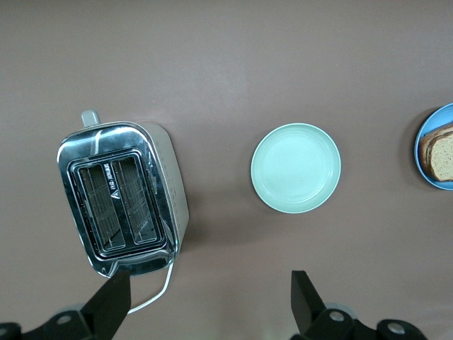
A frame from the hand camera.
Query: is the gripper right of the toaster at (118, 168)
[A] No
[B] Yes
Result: B
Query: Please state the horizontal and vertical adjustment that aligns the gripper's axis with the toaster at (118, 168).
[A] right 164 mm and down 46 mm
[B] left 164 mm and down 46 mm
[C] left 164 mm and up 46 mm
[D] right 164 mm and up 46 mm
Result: C
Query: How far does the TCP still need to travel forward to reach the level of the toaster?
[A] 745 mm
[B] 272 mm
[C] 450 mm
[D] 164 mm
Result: B
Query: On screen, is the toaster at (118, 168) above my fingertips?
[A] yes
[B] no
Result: A
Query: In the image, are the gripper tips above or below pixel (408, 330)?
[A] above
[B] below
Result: A
